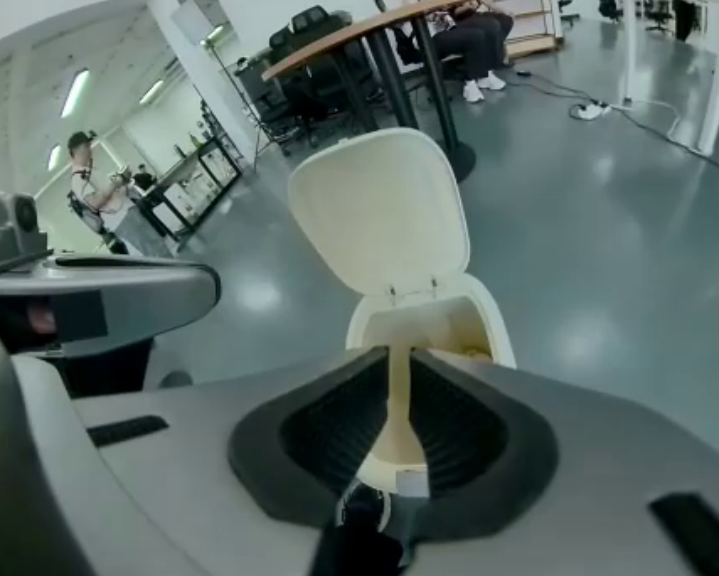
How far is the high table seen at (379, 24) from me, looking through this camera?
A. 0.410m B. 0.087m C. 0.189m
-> A
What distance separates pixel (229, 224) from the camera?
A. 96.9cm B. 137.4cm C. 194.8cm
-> C
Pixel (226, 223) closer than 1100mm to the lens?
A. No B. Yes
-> A
